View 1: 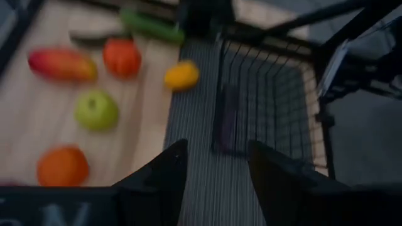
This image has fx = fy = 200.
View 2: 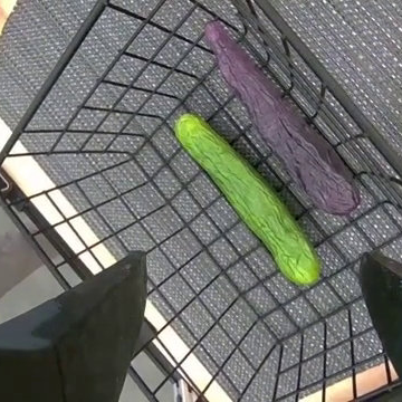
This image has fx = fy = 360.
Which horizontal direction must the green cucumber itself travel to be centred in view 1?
right
